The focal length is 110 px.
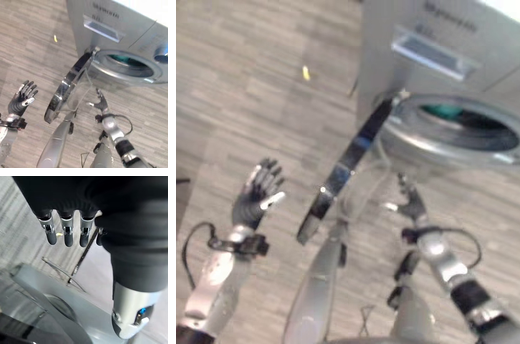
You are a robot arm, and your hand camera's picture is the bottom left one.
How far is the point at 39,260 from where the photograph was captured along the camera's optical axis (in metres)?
0.728

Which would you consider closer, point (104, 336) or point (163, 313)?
point (104, 336)

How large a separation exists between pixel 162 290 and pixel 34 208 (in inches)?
4.63

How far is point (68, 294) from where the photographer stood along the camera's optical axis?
42.6cm

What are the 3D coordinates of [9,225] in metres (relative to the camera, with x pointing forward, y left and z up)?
(0.533, 0.368, 0.171)

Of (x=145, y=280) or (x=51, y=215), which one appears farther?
(x=51, y=215)

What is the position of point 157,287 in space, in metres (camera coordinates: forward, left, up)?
(0.069, -0.045, -0.017)

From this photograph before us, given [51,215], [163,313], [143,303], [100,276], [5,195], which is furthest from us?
[100,276]

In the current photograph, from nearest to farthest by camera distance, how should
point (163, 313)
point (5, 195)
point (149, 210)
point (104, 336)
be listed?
point (149, 210) → point (104, 336) → point (5, 195) → point (163, 313)

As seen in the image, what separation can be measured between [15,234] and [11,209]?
117 millimetres

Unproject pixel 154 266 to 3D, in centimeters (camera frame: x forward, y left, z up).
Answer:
(6.0, -3.7, -0.4)

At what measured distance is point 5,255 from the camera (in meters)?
0.551

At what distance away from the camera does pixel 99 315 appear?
346 mm

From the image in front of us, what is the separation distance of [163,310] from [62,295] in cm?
64.8

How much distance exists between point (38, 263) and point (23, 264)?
0.109 metres

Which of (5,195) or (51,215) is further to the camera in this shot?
(5,195)

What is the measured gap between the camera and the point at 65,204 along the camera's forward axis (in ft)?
0.261

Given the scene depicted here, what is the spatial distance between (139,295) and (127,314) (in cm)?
2.4

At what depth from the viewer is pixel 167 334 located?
0.630 meters

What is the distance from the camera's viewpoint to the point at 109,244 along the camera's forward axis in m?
0.068

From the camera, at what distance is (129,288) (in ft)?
0.245

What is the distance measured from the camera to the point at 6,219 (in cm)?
51.6

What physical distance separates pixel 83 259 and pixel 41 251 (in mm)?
432
